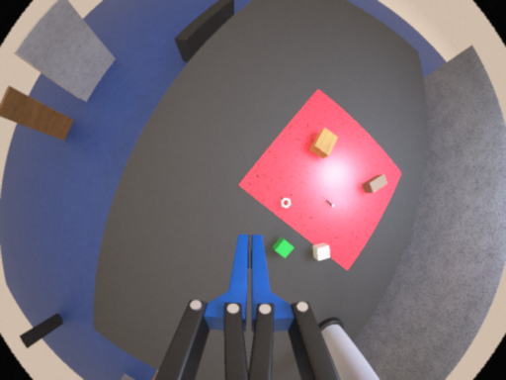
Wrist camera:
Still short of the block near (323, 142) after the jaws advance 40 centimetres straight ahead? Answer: nope
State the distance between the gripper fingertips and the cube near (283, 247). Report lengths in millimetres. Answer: about 267 millimetres
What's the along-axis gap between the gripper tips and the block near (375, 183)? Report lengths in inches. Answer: about 10.1 inches
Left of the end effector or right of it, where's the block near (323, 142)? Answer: right
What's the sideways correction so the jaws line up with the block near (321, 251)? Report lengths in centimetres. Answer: 15.3 centimetres right
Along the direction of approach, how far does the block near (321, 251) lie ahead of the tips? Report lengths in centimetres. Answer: about 18.5 centimetres
